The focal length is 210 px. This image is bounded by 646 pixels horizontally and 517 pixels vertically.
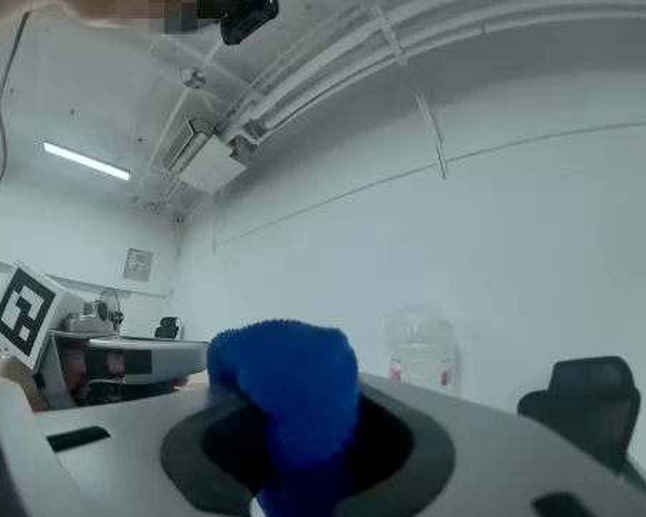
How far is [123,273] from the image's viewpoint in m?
2.778

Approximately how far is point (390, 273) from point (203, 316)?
2.235m

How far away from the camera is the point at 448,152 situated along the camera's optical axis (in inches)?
40.08

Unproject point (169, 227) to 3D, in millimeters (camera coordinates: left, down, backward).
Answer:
(2826, -593, -3449)

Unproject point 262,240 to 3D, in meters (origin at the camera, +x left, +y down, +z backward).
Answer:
(0.533, -0.160, -1.854)

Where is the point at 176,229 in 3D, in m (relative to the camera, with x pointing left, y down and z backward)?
(2.738, -0.573, -3.554)

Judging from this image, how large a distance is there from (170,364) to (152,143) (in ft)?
10.730

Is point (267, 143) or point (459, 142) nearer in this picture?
point (459, 142)

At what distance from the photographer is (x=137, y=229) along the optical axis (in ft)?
9.902

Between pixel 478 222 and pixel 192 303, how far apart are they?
10.229ft

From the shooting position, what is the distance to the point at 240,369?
0.238 feet

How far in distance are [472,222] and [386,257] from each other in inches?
17.62

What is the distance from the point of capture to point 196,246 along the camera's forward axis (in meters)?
2.932

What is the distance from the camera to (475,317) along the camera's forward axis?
788 millimetres

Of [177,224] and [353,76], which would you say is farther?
[177,224]

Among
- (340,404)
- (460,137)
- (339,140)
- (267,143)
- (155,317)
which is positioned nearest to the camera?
(340,404)

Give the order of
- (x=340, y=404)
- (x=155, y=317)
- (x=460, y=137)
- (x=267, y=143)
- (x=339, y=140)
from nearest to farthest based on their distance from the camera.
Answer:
(x=340, y=404), (x=460, y=137), (x=339, y=140), (x=267, y=143), (x=155, y=317)

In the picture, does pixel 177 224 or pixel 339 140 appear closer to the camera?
pixel 339 140

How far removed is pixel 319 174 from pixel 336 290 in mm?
902

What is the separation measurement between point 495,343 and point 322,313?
0.899m

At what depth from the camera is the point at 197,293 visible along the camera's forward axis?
2537 mm

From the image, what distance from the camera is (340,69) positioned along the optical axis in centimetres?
110.8

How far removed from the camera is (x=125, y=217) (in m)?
2.852
